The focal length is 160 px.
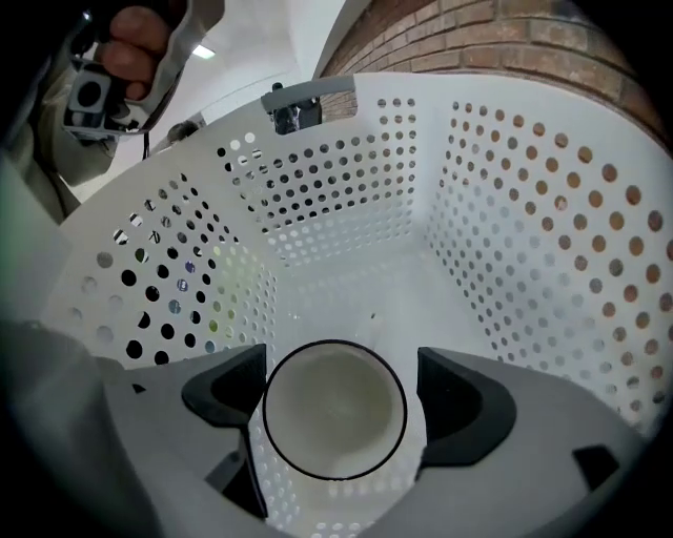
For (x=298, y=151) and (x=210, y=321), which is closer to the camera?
(x=210, y=321)

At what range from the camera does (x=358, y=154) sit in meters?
0.135

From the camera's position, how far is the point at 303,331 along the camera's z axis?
0.194 meters

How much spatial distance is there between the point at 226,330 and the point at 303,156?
0.167 meters

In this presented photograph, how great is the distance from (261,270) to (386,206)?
0.565 ft

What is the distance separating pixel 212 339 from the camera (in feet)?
0.308

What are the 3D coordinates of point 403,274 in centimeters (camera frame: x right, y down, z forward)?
(9.2, 0.3, 20.4)

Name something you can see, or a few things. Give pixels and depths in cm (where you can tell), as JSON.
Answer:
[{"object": "cup", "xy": [334, 421]}, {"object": "basket", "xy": [346, 179], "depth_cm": 15.2}]

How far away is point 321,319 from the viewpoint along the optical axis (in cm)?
19.8

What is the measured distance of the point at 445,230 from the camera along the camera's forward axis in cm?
16.0

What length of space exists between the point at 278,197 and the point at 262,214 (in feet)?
0.090

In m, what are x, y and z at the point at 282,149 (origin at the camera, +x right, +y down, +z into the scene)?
(-0.048, -0.112, 0.121)

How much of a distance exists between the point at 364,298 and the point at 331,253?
0.260ft

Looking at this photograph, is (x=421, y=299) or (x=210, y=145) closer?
(x=210, y=145)

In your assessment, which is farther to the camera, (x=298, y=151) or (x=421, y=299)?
(x=421, y=299)

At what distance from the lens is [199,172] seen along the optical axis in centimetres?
10.3

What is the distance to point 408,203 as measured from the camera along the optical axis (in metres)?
0.183

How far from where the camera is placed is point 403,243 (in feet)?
0.732
